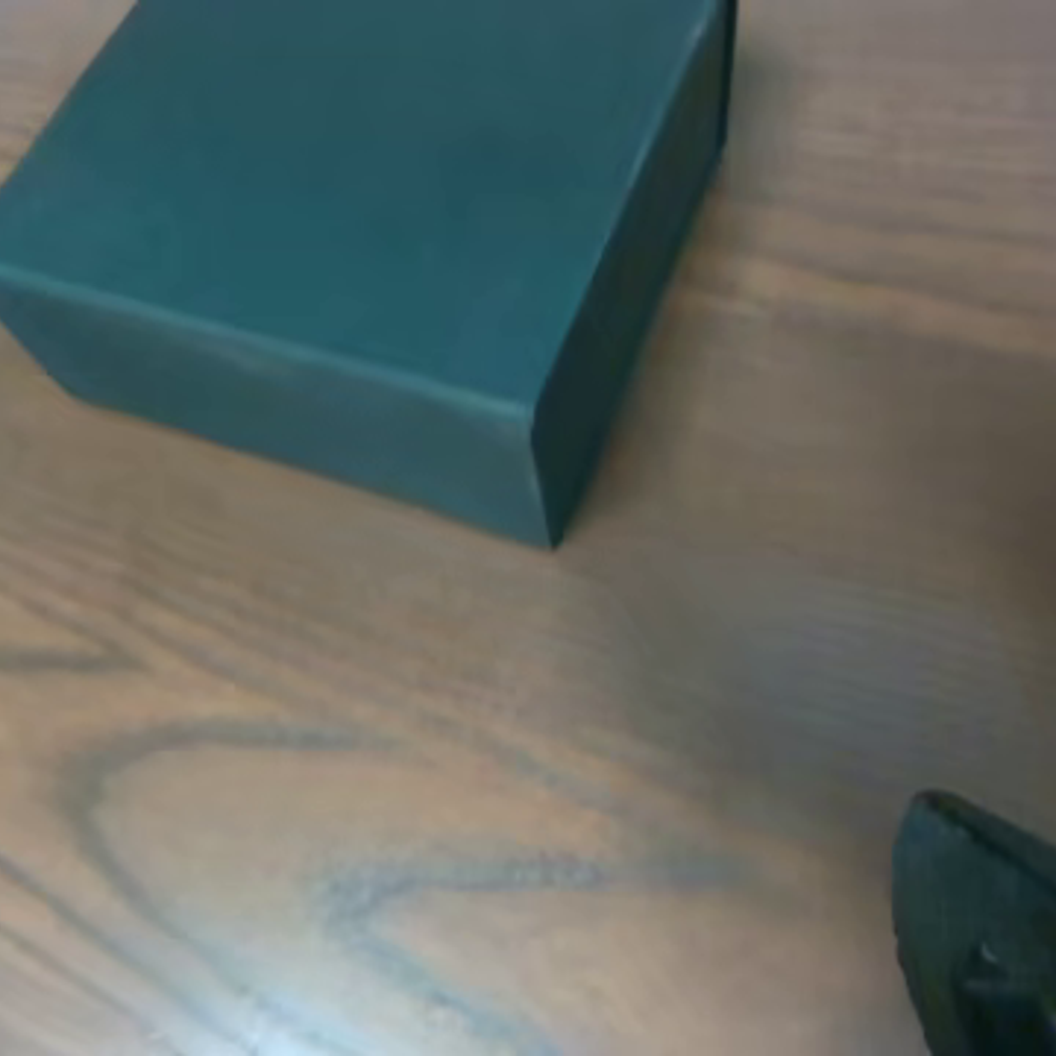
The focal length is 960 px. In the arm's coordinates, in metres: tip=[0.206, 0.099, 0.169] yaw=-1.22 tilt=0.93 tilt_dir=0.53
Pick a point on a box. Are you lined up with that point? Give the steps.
Box: pixel (321, 247)
Spot straight below the gripper: (568, 965)
Error right in the picture ≈ -0.050 m
Error up in the picture ≈ 0.182 m
Picture right, in the arm's axes = (cos(yaw), sin(yaw)) = (cos(-1.22), sin(-1.22)) = (0.344, -0.939)
Picture up, in the arm's axes = (-sin(yaw), cos(yaw)) = (0.939, 0.344)
Move = error right * picture right + error up * picture up = -0.050 * (0.344, -0.939) + 0.182 * (0.939, 0.344) = (0.154, 0.110) m
New position = tip + move = (0.206, 0.099) + (0.154, 0.110) = (0.360, 0.209) m
Distance to move = sqrt(0.154^2 + 0.110^2) = 0.189 m
Lined up (within 0.02 m)? 0.189 >= 0.02, so no
